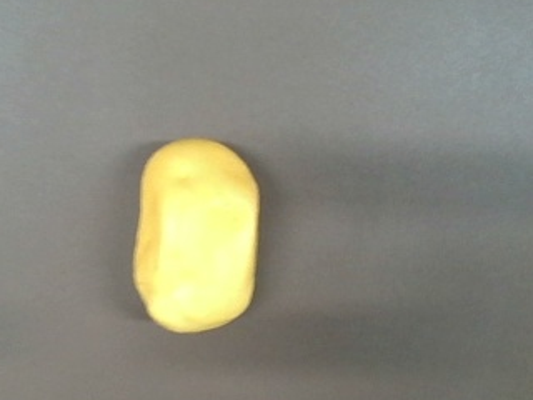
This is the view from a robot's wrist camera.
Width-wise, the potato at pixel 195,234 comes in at 6 cm.
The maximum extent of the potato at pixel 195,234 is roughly 9 cm.
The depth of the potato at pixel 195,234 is 28 cm.
